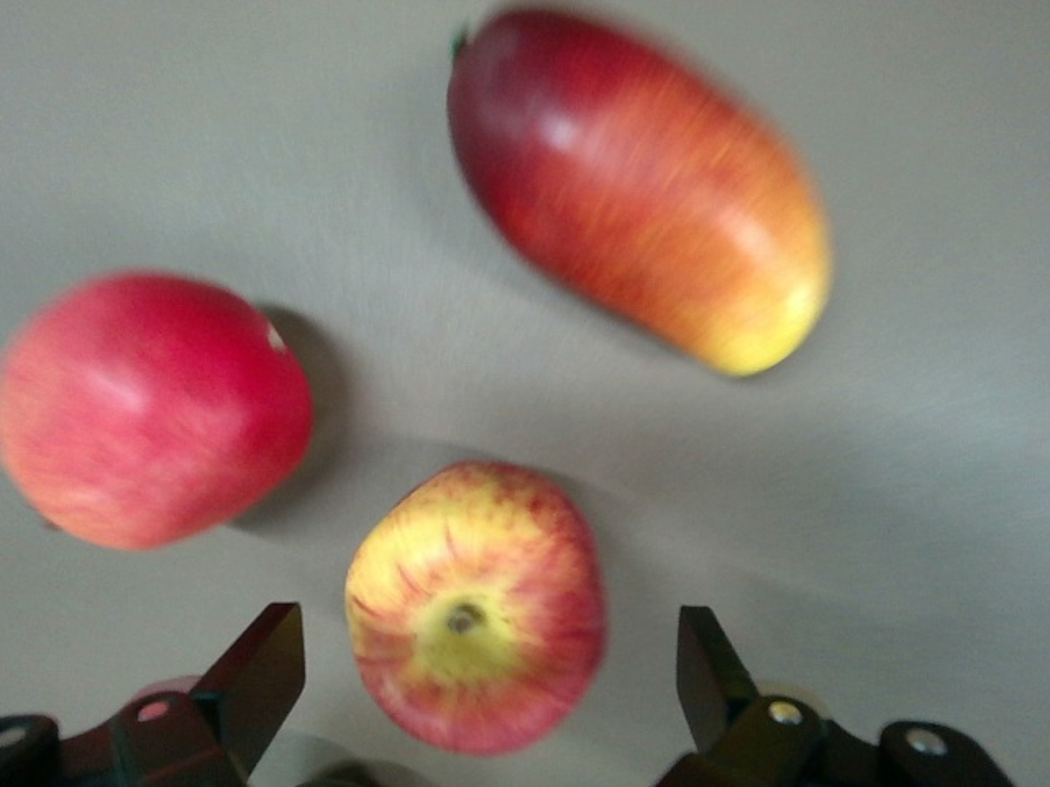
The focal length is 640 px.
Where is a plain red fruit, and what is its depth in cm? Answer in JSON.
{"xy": [153, 409], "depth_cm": 15.4}
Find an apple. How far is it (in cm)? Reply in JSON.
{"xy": [474, 633], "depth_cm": 15.5}
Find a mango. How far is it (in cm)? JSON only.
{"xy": [637, 179], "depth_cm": 15.2}
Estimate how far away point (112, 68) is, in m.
0.22
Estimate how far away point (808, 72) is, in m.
0.20
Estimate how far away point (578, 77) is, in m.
0.15
